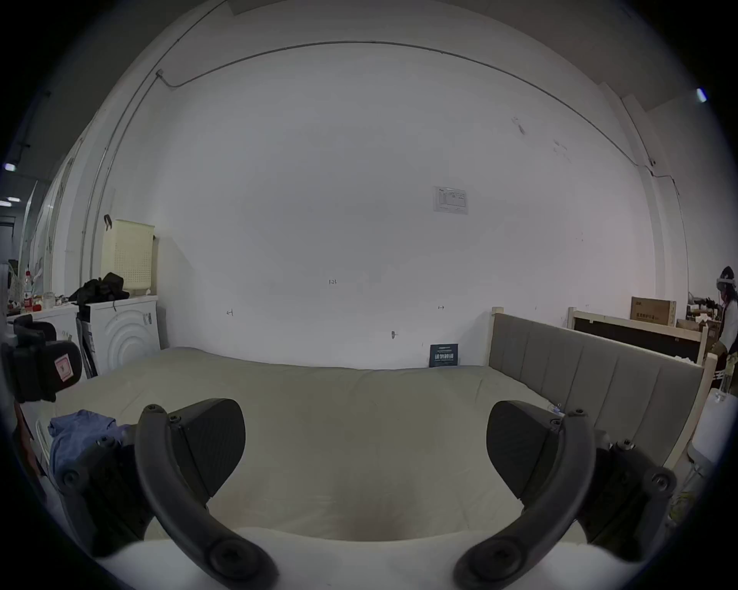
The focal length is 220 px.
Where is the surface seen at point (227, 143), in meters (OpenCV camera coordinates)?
(-0.977, -1.049, 1.060)

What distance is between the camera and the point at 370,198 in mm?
1143

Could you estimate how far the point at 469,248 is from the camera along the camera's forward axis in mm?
1183

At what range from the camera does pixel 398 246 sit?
3.826 ft

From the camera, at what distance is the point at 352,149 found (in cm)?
111.7

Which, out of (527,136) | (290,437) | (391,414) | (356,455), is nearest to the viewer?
(356,455)

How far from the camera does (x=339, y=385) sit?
910 millimetres

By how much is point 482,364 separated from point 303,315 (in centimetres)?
112.4

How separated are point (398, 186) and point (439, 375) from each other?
3.459 ft

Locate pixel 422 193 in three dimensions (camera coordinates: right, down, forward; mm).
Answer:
(310, -589, 1155)

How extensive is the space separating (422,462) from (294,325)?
0.938 metres

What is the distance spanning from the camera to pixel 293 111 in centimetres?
106.9

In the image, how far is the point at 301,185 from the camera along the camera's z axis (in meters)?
1.116

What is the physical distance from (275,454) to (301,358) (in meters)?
0.743

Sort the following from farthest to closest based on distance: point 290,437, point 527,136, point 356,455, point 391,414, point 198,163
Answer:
point 527,136, point 198,163, point 391,414, point 290,437, point 356,455

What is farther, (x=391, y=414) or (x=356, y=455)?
(x=391, y=414)

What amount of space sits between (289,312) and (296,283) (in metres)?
0.169

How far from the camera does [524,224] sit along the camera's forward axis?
1190mm

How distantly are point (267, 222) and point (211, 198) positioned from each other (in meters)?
0.495

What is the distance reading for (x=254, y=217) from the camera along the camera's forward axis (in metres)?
1.112

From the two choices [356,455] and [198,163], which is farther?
[198,163]

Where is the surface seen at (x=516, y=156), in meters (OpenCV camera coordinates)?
(1.094, -1.036, 1.161)
